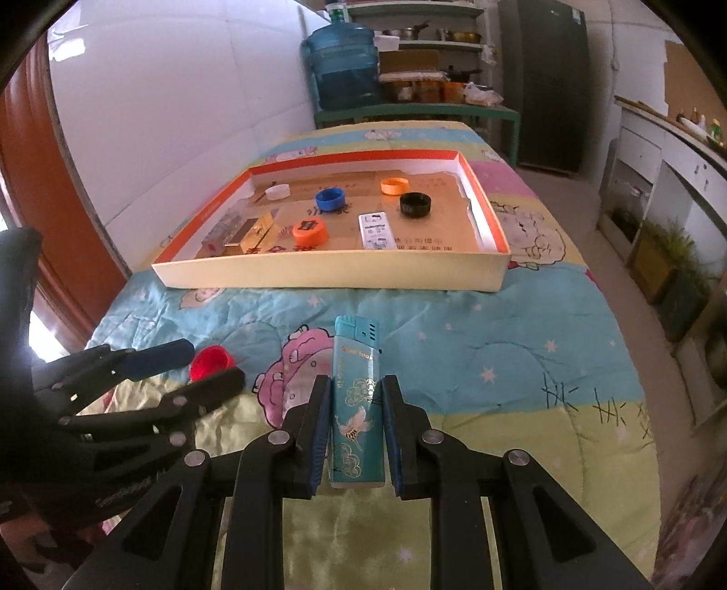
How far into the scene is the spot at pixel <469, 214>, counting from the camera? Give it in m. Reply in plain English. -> The camera is 0.245 m from the spot at pixel <469, 214>.
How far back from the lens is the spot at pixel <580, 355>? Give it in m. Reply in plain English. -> It's roughly 0.136 m from the lens.
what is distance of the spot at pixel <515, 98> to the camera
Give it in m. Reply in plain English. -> Roughly 1.305 m.
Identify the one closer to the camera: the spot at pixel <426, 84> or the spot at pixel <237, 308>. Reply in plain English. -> the spot at pixel <237, 308>
